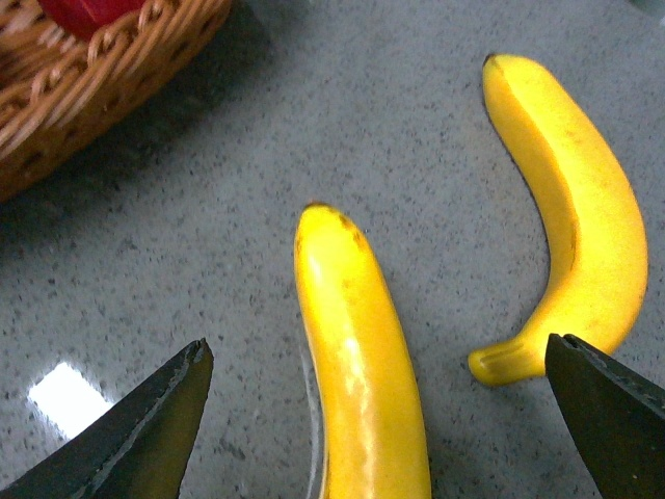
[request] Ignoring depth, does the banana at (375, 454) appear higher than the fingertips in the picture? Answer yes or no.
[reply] no
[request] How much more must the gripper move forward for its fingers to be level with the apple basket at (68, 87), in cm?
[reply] 8.2
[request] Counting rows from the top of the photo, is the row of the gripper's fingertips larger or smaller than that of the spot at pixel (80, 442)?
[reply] smaller
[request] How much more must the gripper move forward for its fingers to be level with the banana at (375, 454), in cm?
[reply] 0.7
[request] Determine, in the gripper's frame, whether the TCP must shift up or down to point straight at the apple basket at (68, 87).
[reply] up
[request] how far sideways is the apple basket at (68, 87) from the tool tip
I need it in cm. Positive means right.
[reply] -10.4
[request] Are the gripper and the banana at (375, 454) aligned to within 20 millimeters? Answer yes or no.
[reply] no
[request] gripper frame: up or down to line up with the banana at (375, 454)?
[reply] down
